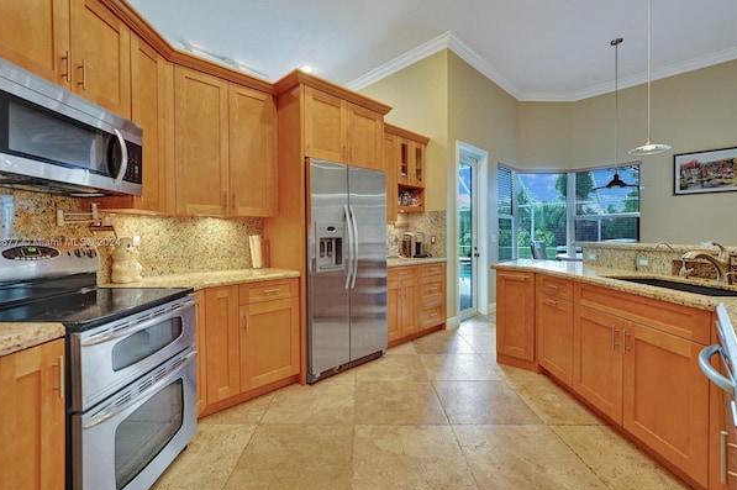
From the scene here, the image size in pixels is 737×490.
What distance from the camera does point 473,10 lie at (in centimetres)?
348

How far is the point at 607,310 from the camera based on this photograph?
209 centimetres

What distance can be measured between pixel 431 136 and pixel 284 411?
3542 mm

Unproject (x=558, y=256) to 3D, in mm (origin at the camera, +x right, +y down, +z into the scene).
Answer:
(3252, 189, 5783)

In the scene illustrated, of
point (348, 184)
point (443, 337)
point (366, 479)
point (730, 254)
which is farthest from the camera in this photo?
point (443, 337)

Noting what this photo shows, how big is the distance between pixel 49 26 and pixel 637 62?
6.34 meters

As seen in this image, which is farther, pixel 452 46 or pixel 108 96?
pixel 452 46

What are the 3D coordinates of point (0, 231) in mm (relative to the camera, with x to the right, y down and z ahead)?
(-1835, -68, 1582)

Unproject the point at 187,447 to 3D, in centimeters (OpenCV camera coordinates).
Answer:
(-106, 118, 189)

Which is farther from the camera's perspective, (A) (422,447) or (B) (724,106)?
(B) (724,106)

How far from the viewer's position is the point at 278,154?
9.26 feet

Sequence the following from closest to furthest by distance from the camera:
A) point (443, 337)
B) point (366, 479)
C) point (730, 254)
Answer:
point (366, 479), point (730, 254), point (443, 337)

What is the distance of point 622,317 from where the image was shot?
77.7 inches

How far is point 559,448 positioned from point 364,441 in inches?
44.1

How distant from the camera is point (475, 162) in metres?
4.88

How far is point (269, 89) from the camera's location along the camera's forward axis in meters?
2.77

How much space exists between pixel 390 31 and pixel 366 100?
1265 mm

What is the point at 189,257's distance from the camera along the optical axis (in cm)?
260

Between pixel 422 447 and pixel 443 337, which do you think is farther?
pixel 443 337

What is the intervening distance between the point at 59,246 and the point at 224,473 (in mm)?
1552

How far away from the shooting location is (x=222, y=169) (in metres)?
2.50

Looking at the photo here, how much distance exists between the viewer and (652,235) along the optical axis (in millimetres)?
5108

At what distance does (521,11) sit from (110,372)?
455 cm
